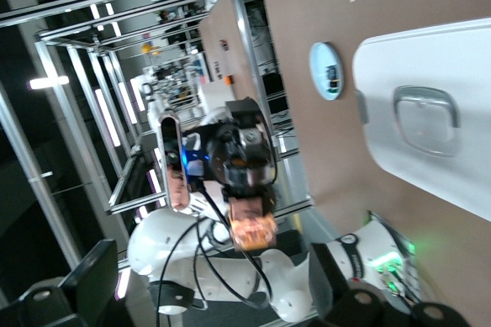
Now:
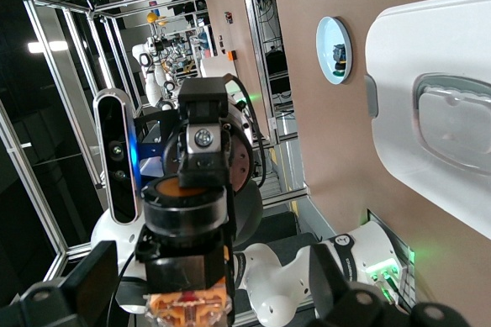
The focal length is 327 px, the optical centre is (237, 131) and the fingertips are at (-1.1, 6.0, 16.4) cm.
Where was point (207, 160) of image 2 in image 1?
[254, 148]
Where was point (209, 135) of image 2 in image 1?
[254, 134]
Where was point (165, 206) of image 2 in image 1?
[238, 169]
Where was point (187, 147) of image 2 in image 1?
[241, 141]
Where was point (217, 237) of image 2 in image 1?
[265, 190]
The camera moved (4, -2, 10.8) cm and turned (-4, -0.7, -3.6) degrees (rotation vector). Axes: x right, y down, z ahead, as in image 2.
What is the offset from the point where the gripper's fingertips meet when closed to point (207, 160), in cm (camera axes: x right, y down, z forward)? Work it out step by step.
Match in image 1: (254, 148)
Lens distortion: small
Corrected for the turn = (254, 148) rotated by (4, 0.7, 3.6) degrees = (258, 126)
Shift in x = 258 − 207 = 51 px
Pixels from centre = 258 − 237 = 21 px
Depth = (focal length × move right − pixels from centre × move ahead) ÷ shift = (327 × 4 − 21 × 10.8) ÷ 51 = (1308 − 226.8) ÷ 51 = 1081.2 ÷ 51 = 21.2 cm
Right of the camera = (x − centre x) × depth ÷ focal length = (207 − 237) × 21.2 ÷ 327 = -1.9 cm
Down from the camera = (y − centre y) × depth ÷ focal length = (160 − 131) × 21.2 ÷ 327 = 1.9 cm
Offset = (right, down, depth) − fingertips = (-1.9, 1.9, 21.2) − (-1.1, 6.0, 16.4) = (-0.8, -4.1, 4.8) cm
Between the fingers? no
